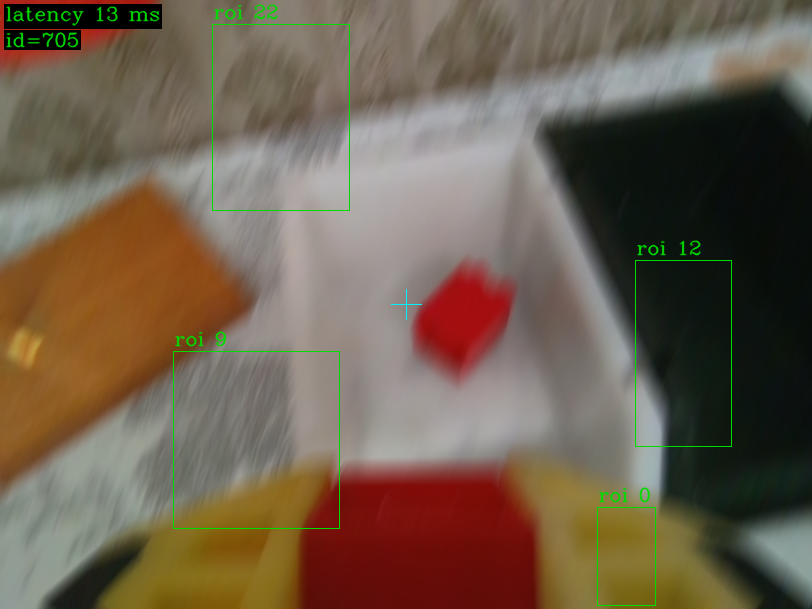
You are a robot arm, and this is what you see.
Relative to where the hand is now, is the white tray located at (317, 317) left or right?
left
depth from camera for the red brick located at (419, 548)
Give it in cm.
6.5
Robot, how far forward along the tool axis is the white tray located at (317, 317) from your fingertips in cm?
10.7
